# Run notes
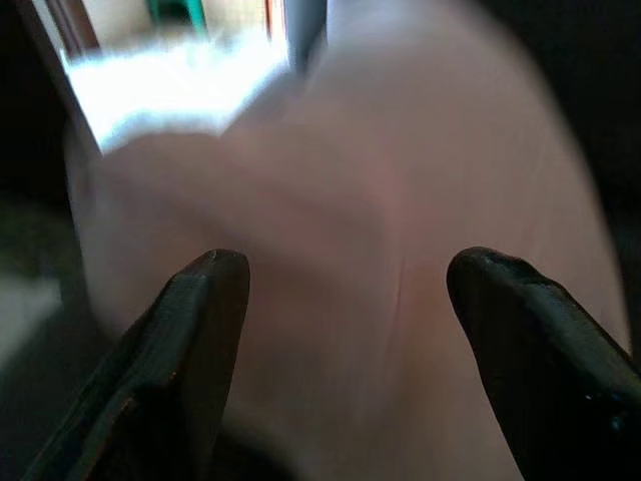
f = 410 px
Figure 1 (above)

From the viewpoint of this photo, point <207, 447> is 3 inches away.
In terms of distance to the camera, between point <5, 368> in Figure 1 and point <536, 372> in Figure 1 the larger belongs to point <5, 368> in Figure 1.
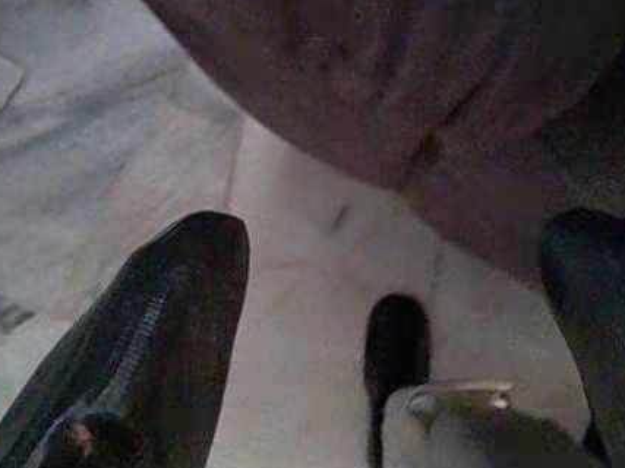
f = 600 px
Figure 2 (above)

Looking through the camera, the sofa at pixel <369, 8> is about 5 inches away.
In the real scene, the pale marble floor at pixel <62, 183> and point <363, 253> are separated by 14 inches, point to point.
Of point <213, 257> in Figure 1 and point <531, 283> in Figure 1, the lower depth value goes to point <531, 283> in Figure 1.
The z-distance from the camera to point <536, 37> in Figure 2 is 5 inches.
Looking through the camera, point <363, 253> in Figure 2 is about 26 inches away.
